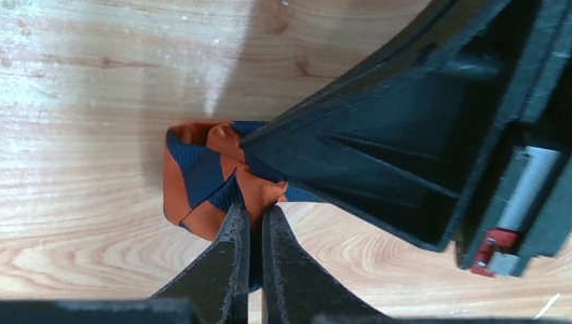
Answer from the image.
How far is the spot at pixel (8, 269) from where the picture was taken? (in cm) 18.0
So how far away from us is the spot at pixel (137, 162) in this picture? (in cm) 18.3
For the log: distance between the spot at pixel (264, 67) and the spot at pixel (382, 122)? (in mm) 59
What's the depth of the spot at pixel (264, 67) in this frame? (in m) 0.186
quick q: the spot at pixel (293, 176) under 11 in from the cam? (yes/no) Yes
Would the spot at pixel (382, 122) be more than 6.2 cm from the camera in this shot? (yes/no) Yes
